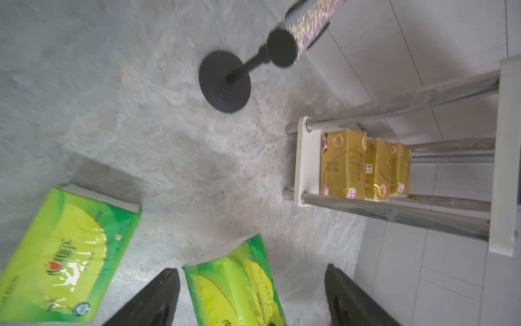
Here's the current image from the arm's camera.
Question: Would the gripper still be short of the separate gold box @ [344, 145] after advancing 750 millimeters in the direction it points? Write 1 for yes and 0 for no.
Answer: 0

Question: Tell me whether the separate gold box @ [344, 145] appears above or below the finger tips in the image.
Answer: Above.

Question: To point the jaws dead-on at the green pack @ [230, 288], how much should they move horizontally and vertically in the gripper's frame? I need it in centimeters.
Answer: 2.1 centimeters left, then 8.0 centimeters down.

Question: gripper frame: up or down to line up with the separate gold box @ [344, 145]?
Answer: Down.

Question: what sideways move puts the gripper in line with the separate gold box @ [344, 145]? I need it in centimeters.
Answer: 20.4 centimeters right.

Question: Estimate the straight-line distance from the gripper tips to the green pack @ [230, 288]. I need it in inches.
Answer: 3.7 inches.

